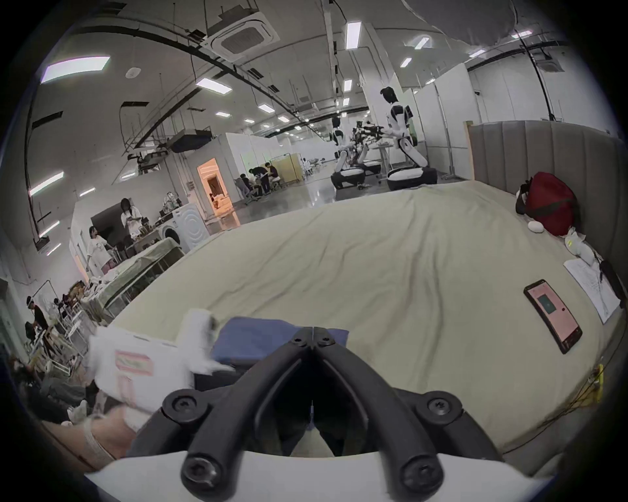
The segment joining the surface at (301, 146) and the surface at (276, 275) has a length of 775 cm.
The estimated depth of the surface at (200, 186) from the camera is 654 cm.
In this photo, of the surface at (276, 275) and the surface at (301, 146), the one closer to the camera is the surface at (276, 275).
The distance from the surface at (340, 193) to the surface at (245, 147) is 546 cm.
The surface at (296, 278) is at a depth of 48 cm.
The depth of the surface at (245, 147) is 653 cm.
